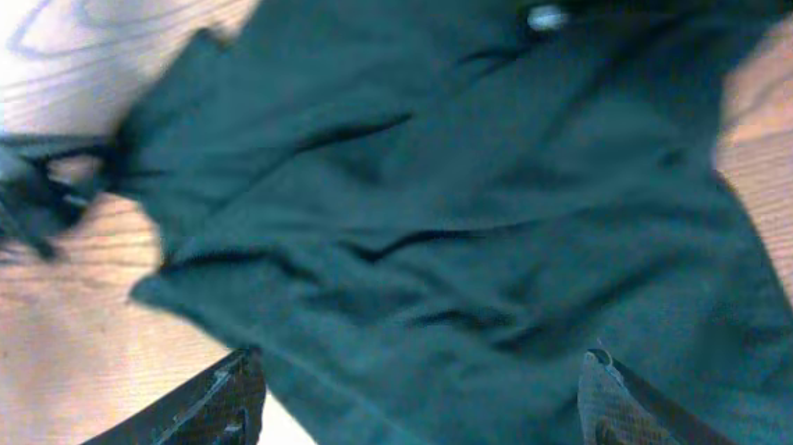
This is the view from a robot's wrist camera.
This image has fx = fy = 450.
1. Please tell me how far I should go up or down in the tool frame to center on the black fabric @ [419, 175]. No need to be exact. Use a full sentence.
The gripper's vertical error to the black fabric @ [419, 175], expressed in its own frame, is 0.03 metres down.
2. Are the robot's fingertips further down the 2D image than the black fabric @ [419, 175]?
Yes.
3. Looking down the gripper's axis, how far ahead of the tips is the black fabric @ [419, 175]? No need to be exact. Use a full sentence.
Along where the gripper points, the separation between its tips and the black fabric @ [419, 175] is 0.21 metres.
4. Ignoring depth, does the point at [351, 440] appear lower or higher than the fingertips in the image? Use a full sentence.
In the image, the point at [351, 440] appears lower than the fingertips.
